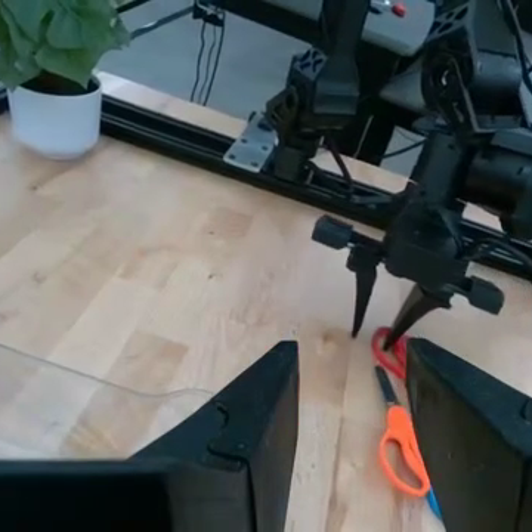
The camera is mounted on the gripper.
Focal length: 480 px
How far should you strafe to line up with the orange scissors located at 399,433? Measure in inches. Right by 2.7 in.
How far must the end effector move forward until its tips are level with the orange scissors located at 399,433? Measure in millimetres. 225 mm.
